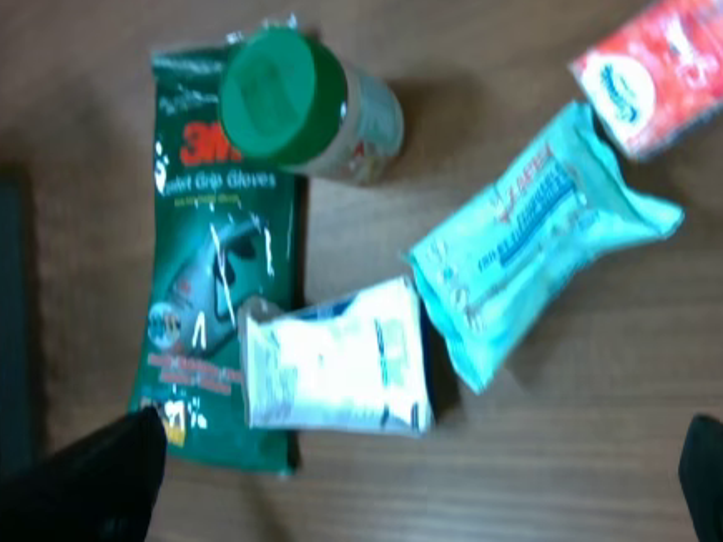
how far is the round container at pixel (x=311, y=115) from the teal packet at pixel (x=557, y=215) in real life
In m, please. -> Somewhere around 0.120 m.
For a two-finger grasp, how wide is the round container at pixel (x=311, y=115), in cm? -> Best guess: 6.1 cm.
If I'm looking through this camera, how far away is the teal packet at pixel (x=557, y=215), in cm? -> The depth is 22.7 cm.
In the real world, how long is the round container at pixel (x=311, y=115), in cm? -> I make the round container at pixel (x=311, y=115) about 9.9 cm.
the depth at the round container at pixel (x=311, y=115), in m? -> 0.250 m from the camera.
